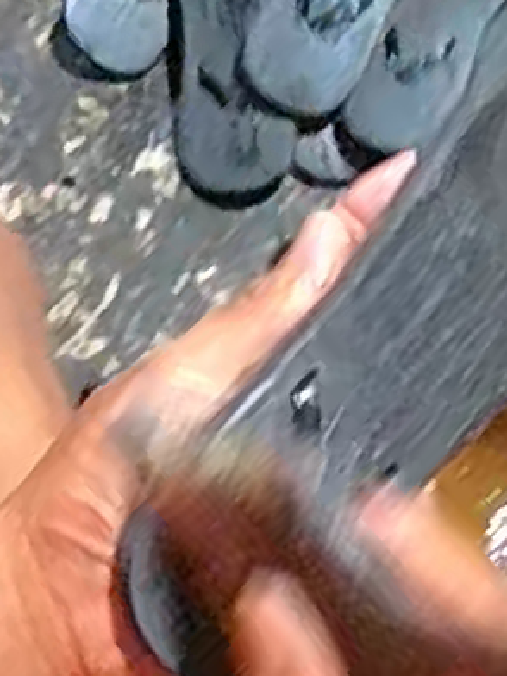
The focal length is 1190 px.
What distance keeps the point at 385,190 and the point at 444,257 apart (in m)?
0.025

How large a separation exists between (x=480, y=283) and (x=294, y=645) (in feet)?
0.406

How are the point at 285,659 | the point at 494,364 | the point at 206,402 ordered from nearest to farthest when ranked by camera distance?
the point at 285,659 < the point at 206,402 < the point at 494,364

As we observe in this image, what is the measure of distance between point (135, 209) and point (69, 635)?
404 mm

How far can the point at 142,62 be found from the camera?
71.1cm

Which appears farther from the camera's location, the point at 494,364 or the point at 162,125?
the point at 162,125

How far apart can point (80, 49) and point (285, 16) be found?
12.9 centimetres

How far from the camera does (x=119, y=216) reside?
2.255 feet

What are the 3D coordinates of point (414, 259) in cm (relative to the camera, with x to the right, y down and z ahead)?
(4.5, -2.2, 33.1)

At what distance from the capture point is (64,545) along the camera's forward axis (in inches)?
12.08

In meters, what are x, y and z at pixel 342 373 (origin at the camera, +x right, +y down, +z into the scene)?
(0.024, 0.009, 0.324)

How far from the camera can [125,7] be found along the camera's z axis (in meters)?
0.705

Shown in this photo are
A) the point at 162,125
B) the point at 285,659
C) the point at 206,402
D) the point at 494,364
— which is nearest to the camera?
the point at 285,659

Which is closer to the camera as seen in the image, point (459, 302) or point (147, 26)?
point (459, 302)

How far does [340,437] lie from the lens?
0.323 metres

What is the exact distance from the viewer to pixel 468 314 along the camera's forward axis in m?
0.340

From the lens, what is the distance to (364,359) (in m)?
0.327

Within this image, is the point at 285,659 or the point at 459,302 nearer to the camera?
the point at 285,659

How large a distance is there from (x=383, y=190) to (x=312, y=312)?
0.042 meters

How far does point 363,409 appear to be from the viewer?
1.072 feet

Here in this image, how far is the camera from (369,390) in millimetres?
327

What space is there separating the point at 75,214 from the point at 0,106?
0.086 meters

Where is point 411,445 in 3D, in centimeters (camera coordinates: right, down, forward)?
(4.4, 3.0, 33.5)
